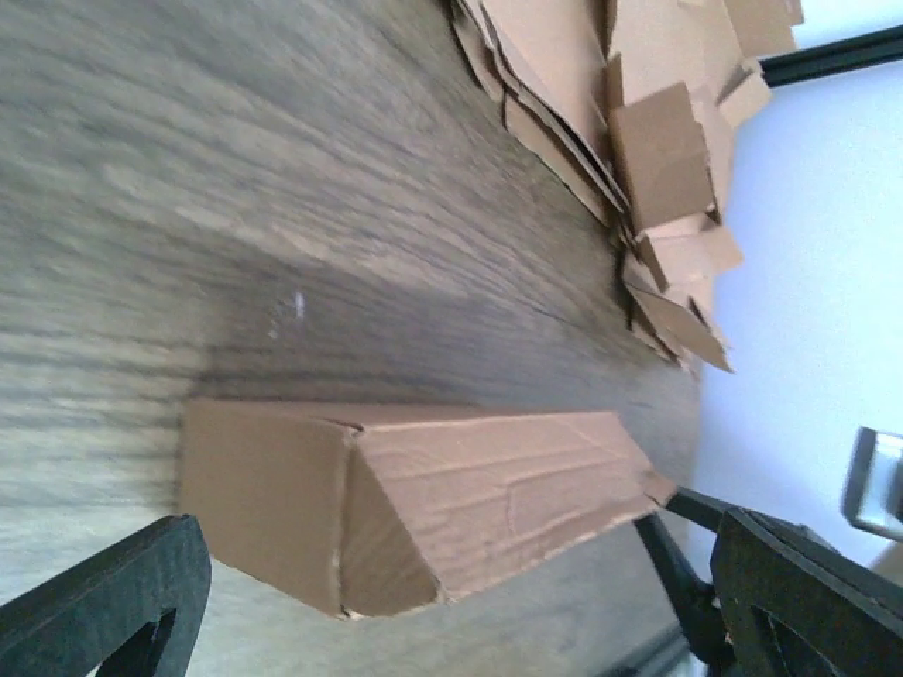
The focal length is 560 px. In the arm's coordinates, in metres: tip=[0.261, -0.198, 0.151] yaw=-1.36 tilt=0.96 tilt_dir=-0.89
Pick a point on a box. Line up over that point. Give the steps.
Box: pixel (368, 511)
Going straight down, the gripper lands at: (125, 435)
Gap right in the image ≈ 0.021 m
Gap up in the image ≈ -0.011 m
Image right, in the arm's axes = (cos(yaw), sin(yaw)) = (cos(-1.36), sin(-1.36)) = (0.209, -0.978)
Image up, in the arm's axes = (-sin(yaw), cos(yaw)) = (0.978, 0.209)
Move = gap right × image right + gap up × image up = 0.021 × (0.209, -0.978) + (-0.011) × (0.978, 0.209) = (-0.006, -0.023) m
Target = tip + move = (0.261, -0.198) + (-0.006, -0.023) = (0.255, -0.221) m
Length of the move = √((-0.006)² + (-0.023)²) = 0.024 m
Already lined up (within 0.02 m)? 0.024 ≥ 0.02, so no
